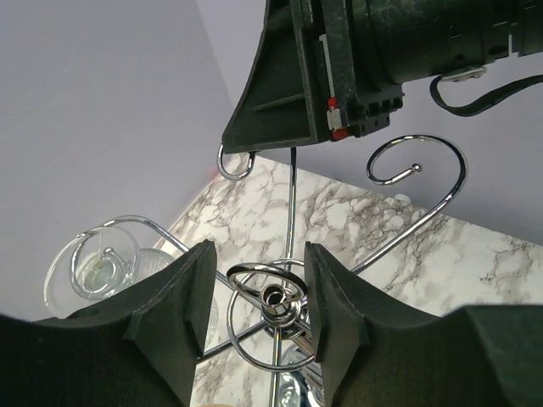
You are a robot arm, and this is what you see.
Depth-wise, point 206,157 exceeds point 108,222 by fifteen centimetres.
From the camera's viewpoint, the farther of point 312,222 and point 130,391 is point 312,222.
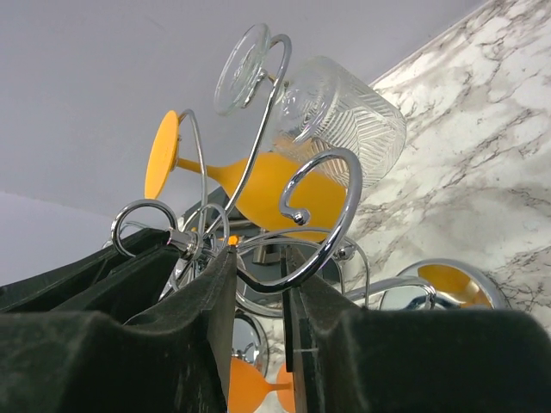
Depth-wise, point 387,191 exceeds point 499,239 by thirteen centimetres.
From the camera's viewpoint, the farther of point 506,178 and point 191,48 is point 191,48.
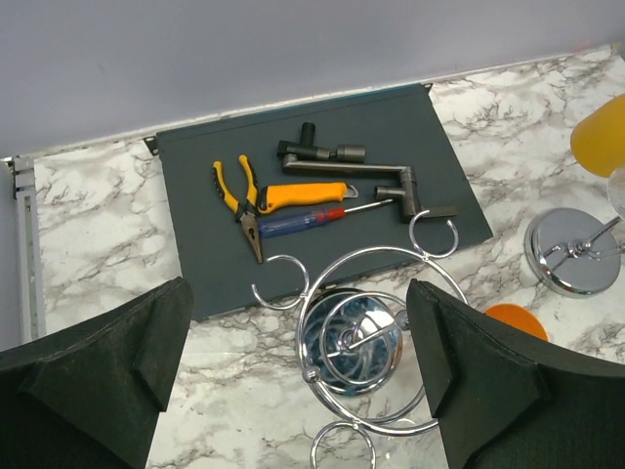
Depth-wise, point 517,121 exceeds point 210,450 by twenty-two centimetres.
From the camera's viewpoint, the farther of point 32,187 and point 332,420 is point 32,187.
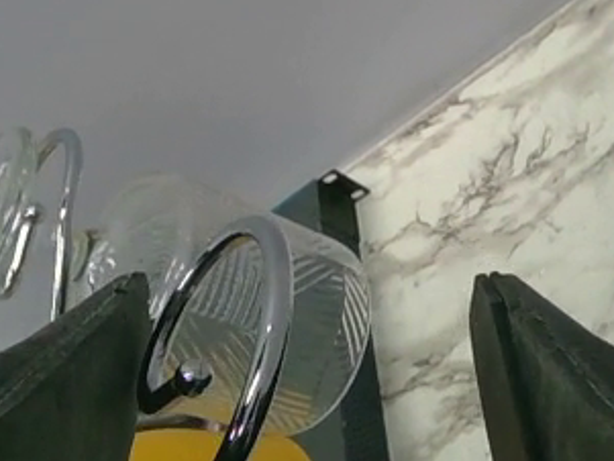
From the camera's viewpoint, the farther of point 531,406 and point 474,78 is point 474,78.
